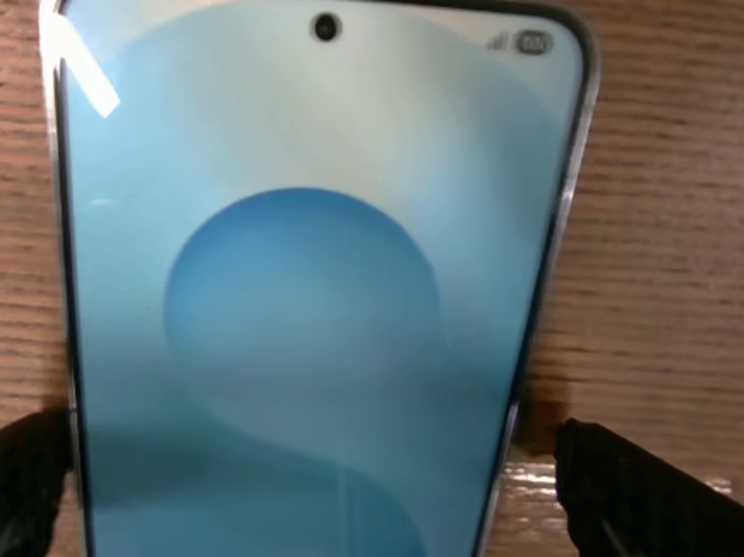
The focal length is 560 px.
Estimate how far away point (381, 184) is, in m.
0.081
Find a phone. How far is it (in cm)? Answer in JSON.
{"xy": [318, 131], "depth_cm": 7.9}
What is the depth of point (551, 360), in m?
0.096
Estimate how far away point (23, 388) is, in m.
0.095
